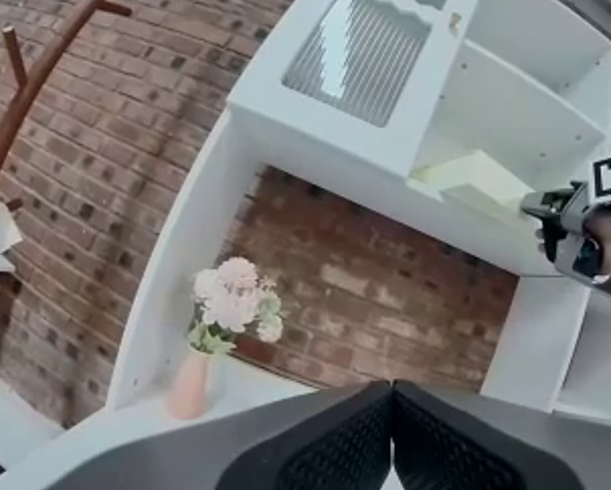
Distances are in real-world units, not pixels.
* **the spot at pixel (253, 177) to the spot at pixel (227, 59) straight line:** 41.2 centimetres
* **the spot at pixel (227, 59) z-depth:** 82.0 centimetres
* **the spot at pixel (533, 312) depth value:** 55.3 centimetres
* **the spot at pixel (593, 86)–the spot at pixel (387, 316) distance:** 83.6 centimetres
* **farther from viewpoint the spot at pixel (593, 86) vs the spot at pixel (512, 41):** the spot at pixel (512, 41)
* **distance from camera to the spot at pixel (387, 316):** 74.5 centimetres
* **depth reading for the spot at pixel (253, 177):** 70.3 centimetres
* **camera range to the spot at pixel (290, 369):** 74.8 centimetres
